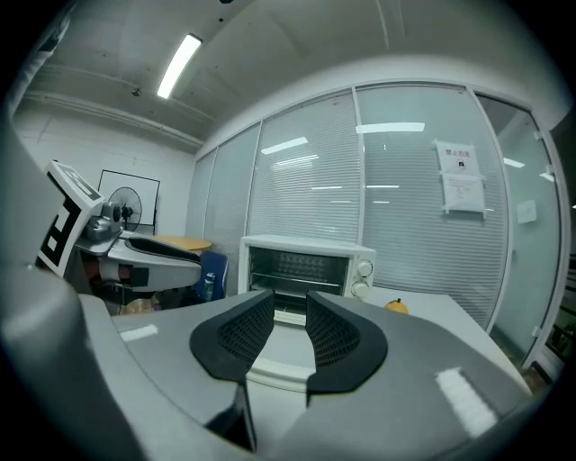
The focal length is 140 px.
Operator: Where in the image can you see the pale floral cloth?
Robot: Can't see any pale floral cloth
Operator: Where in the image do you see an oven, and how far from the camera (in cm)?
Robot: x=306, y=264, 61 centimetres
